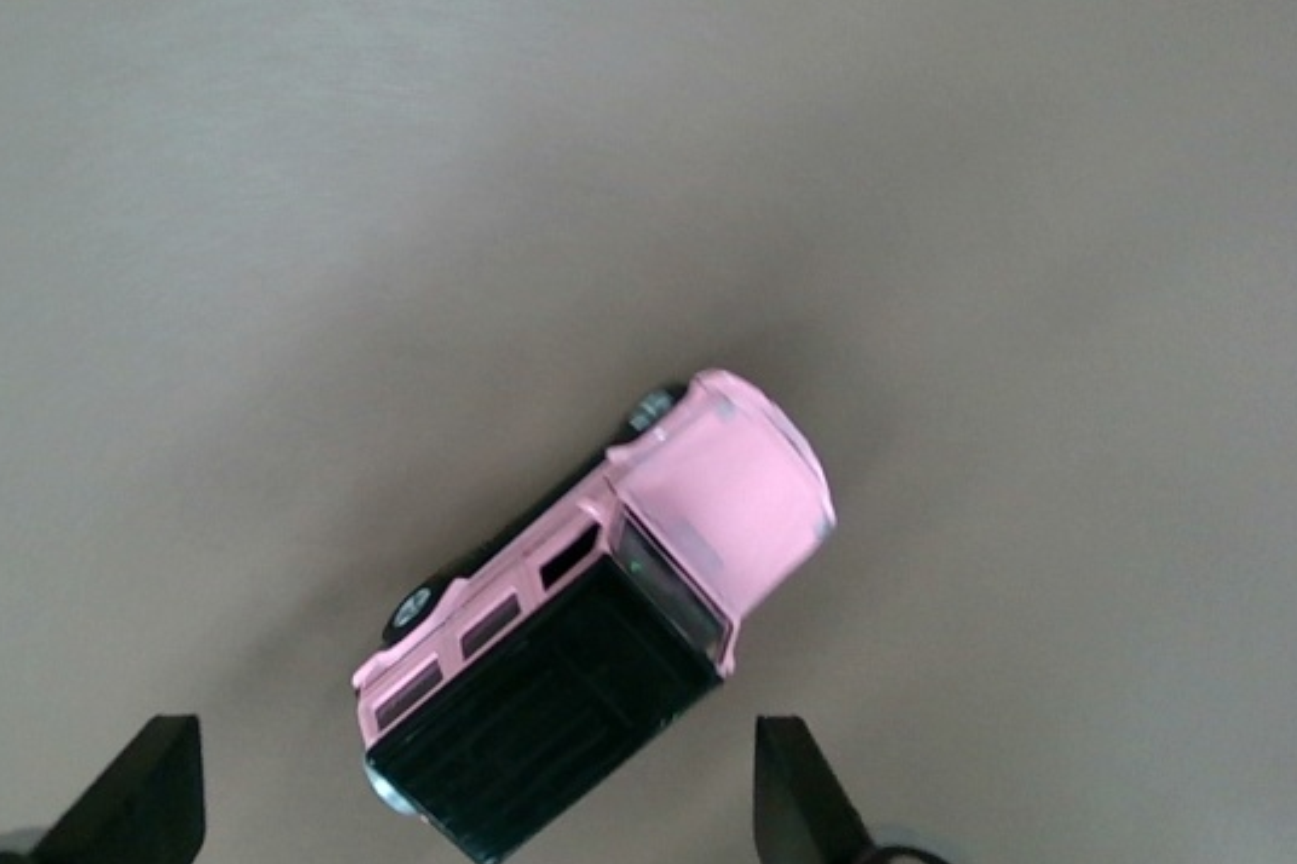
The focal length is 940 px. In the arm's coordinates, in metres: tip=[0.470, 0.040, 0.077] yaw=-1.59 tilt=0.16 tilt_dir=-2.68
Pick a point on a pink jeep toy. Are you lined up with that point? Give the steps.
Pink jeep toy: pixel (594, 625)
Spot straight below the gripper: (476, 583)
Offset right in the picture ≈ 0.025 m
Offset up in the picture ≈ -0.001 m
Picture right, in the arm's axes = (cos(yaw), sin(yaw)) = (cos(-1.59), sin(-1.59)) = (-0.019, -1.000)
Picture up, in the arm's axes = (-sin(yaw), cos(yaw)) = (1.000, -0.019)
Move = offset right * picture right + offset up * picture up = 0.025 * (-0.019, -1.000) + (-0.001) * (1.000, -0.019) = (-0.001, -0.025) m
New position = tip + move = (0.470, 0.040) + (-0.001, -0.025) = (0.469, 0.015) m
Length of the move = sqrt((-0.001)^2 + (-0.025)^2) = 0.025 m
Lined up (within 0.02 m)? 0.025 >= 0.02, so no
